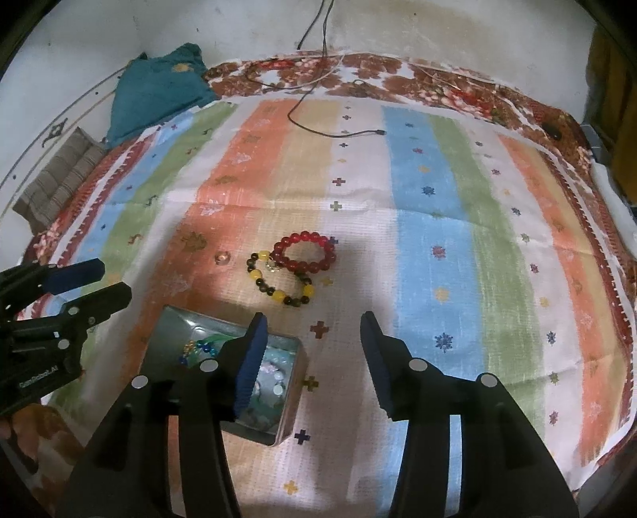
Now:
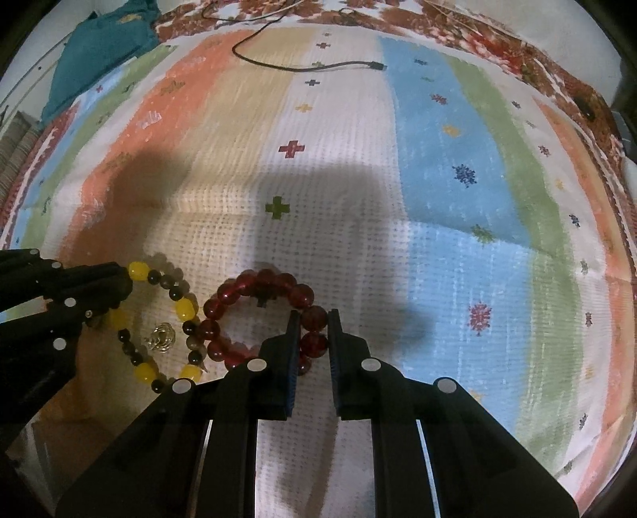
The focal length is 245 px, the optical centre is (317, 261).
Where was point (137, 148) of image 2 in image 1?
[239, 174]
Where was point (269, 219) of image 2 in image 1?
[332, 211]
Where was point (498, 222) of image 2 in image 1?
[448, 211]
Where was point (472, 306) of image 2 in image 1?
[433, 246]
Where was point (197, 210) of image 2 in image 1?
[293, 208]
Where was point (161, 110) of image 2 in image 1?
[249, 153]
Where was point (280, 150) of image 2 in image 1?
[332, 182]
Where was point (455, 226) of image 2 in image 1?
[421, 213]
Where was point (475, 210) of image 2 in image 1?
[433, 206]
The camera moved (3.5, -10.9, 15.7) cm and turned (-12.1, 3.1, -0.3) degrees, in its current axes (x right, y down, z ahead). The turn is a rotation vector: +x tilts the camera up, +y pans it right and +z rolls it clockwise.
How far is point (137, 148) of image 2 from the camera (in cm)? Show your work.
Same point in image 1: (239, 174)
Lens distortion: too large to triangulate
Depth ≈ 18.4 cm
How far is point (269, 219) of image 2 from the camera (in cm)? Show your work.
Same point in image 1: (332, 211)
Lens distortion: small
With the camera's turn undone = (332, 211) rotated by (12.1, -3.1, 0.3) degrees = (320, 154)
Shift in y = 154 - 219 = -65 px
Pixels from centre = 154 - 261 = -107 px
Depth = (focal length × move down - pixels from centre × move ahead) / shift = (245 × (-10.9) - (-107) × 15.7) / (-65) = (-2670.5 - (-1679.9)) / (-65) = -990.6 / (-65) = 15.2 cm
